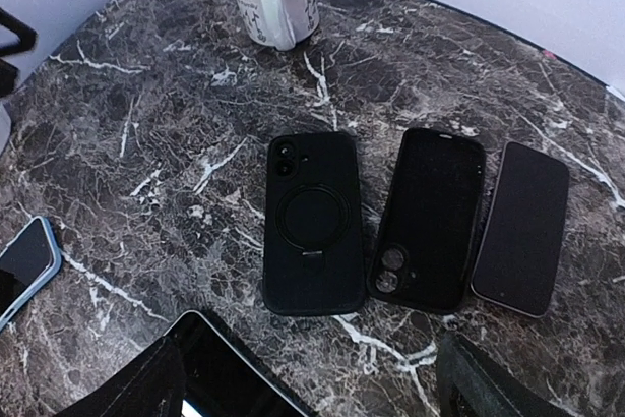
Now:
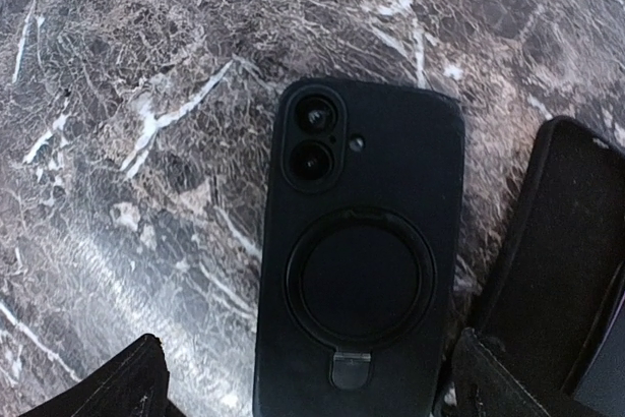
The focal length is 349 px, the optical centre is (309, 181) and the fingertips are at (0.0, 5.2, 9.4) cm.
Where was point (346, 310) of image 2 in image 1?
[306, 229]
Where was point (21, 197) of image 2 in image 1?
[128, 214]
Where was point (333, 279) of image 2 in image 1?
[298, 216]
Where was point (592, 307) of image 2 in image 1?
[465, 223]
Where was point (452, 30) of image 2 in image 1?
[351, 105]
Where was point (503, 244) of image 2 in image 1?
[389, 195]
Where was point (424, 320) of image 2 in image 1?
[347, 231]
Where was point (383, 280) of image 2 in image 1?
[322, 213]
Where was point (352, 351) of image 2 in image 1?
[312, 250]
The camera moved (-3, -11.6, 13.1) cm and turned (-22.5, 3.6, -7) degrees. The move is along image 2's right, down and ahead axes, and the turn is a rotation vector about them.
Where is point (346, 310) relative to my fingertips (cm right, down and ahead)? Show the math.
Same point in image 1: (306, 229)
Lens distortion: small
Corrected for the turn = (306, 229) rotated by (22.5, -3.6, 7) degrees = (286, 88)
Disparity in y = 88 - 310 = -222 px
Pixels from centre = 88 - 181 = -93 px
Depth = (focal length * move down - pixels from centre * move ahead) / disparity = (349 * (-11.6) - (-93) * 13.1) / (-222) = (-4048.4 - (-1218.3)) / (-222) = -2830.1 / (-222) = 12.7 cm
Right of the camera ~ 1.4 cm
Down from the camera ~ 4.9 cm
Offset = (right, down, depth) - fingertips = (1.4, 4.9, 12.7) - (0.0, 5.2, 9.4) = (1.4, -0.3, 3.3) cm
Between the fingers? no
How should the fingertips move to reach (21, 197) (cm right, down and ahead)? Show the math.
Same point in image 1: (128, 214)
Lens distortion: large, but it mostly cancels out here
Corrected for the turn = (128, 214) rotated by (22.5, -3.6, 7) degrees = (94, 46)
Disparity in y = 46 - 197 = -151 px
Pixels from centre = 46 - 181 = -135 px
Depth = (focal length * move down - pixels from centre * move ahead) / disparity = (349 * (-11.6) - (-135) * 13.1) / (-151) = (-4048.4 - (-1768.5)) / (-151) = -2279.9 / (-151) = 15.1 cm
Right of the camera ~ -16.3 cm
Down from the camera ~ 0.9 cm
Offset = (right, down, depth) - fingertips = (-16.3, 0.9, 15.1) - (0.0, 5.2, 9.4) = (-16.3, -4.3, 5.7) cm
Between the fingers? no
